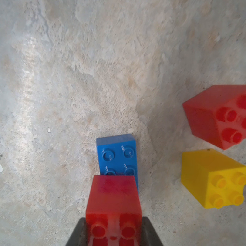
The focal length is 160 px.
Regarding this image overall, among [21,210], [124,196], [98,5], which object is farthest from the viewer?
[21,210]

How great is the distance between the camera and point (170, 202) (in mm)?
168

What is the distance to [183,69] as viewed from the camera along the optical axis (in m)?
0.14

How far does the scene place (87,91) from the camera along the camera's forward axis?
13.0 cm

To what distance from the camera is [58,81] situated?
0.12 meters

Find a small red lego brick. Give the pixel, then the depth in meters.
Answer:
[113, 205], 0.088 meters

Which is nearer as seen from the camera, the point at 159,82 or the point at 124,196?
the point at 124,196

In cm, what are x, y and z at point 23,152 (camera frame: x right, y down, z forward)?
(-8.8, 2.5, 13.1)

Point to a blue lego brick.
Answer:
(116, 153)

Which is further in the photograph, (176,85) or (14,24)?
(176,85)

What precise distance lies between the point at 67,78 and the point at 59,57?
0.01 m

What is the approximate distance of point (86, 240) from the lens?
0.08 m

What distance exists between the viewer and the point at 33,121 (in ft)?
0.42

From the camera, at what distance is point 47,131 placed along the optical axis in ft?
0.43

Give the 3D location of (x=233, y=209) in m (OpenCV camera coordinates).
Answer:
(0.130, 0.095, 0.186)

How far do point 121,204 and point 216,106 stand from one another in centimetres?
8.8

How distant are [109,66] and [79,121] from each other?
0.162 feet

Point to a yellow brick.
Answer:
(213, 178)

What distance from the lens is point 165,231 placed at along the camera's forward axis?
0.18 meters
